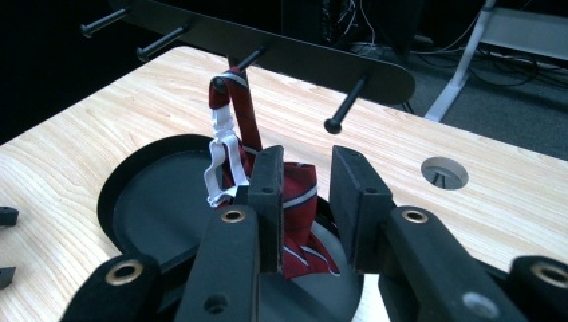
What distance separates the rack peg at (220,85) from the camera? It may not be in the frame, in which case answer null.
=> 16.0 centimeters
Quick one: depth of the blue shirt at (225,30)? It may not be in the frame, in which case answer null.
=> null
